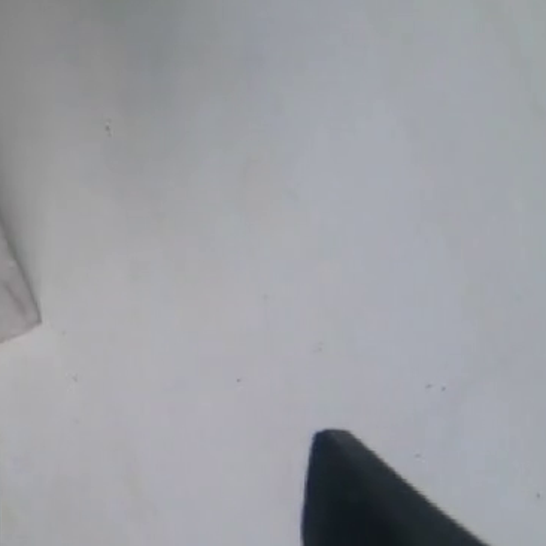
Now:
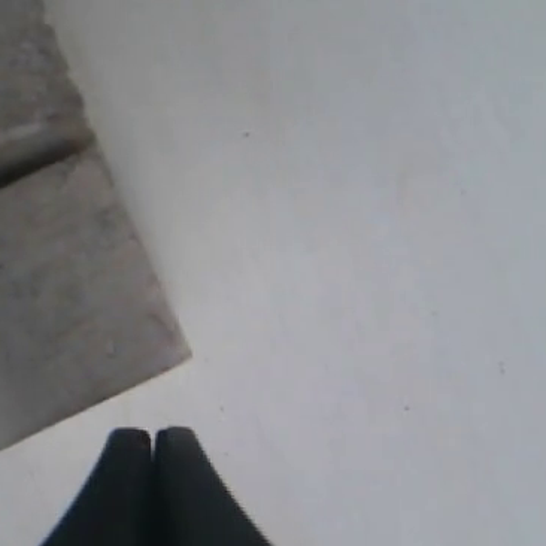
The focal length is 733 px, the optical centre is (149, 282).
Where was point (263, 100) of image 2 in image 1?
[119, 101]
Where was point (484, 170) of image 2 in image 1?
[303, 177]
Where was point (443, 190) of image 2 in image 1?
[270, 191]
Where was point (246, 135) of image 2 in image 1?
[104, 131]
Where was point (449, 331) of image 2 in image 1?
[270, 313]
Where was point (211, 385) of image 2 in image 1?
[62, 355]
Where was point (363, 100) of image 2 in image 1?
[206, 108]
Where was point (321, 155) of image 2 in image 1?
[168, 154]
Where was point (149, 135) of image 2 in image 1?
[15, 124]
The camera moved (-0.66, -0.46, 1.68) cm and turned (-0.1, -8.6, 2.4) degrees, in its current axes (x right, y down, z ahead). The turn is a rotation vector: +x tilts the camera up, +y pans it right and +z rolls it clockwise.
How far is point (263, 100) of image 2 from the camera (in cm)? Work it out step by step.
Same point in image 1: (119, 101)
Lens distortion: small
Without the rotation = (119, 101) rotated by (0.1, 8.6, -2.4) degrees = (222, 98)
Shift in x = 222 - 263 = -41 px
Pixels from centre = 222 - 149 = 73 px
Depth = (focal length · move right - pixels from centre · move ahead) / shift = (733 · (-0.66) - 73 · 1.68) / (-41) = (-483.78 - 122.64) / (-41) = -606.42 / (-41) = 14.8 cm
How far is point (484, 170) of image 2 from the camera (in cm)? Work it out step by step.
Same point in image 1: (303, 177)
Lens distortion: small
Without the rotation = (303, 177) rotated by (0.1, 8.6, -2.4) degrees = (418, 162)
Shift in x = 418 - 484 = -66 px
Pixels from centre = 418 - 149 = 269 px
Depth = (focal length · move right - pixels from centre · move ahead) / shift = (733 · (-0.66) - 269 · 1.68) / (-66) = (-483.78 - 451.92) / (-66) = -935.7 / (-66) = 14.2 cm
